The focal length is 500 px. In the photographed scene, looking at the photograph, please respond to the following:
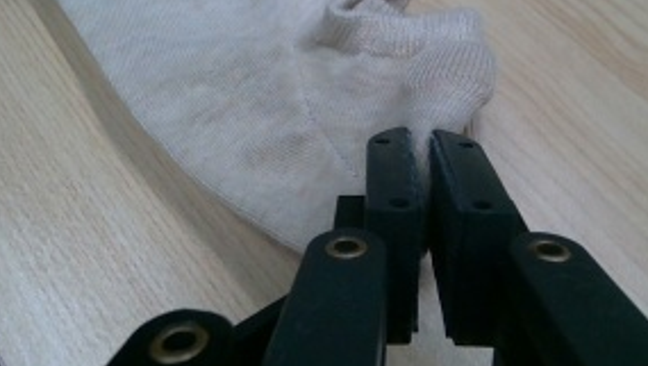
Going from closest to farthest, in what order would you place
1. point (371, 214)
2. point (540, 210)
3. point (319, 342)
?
1. point (319, 342)
2. point (371, 214)
3. point (540, 210)

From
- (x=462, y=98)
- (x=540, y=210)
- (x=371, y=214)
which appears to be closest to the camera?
(x=371, y=214)

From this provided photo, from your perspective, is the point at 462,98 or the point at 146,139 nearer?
the point at 462,98

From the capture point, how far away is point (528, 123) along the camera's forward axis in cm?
14.5

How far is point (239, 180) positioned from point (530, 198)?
0.262 feet

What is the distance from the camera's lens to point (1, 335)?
0.390 feet

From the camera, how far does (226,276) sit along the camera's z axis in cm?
12.5

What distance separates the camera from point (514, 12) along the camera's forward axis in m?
0.17

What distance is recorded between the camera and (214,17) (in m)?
0.14

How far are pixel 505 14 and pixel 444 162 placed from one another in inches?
4.10

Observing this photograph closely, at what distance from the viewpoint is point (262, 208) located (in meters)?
0.11

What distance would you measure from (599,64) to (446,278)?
0.12 m

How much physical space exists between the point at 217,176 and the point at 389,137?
3.9cm

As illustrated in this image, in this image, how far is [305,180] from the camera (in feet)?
0.36

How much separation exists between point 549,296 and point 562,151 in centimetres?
9.6

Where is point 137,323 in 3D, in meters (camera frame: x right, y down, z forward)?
(-0.042, 0.032, 0.120)

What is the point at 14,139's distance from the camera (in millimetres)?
141

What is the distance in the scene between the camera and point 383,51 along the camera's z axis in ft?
0.39

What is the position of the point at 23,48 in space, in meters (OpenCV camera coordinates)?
(-0.089, -0.040, 0.156)

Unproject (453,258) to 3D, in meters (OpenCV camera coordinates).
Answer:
(0.020, 0.012, 0.076)

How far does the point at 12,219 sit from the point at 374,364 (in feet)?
0.37

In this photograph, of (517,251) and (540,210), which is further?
(540,210)

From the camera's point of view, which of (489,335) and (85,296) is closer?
(489,335)
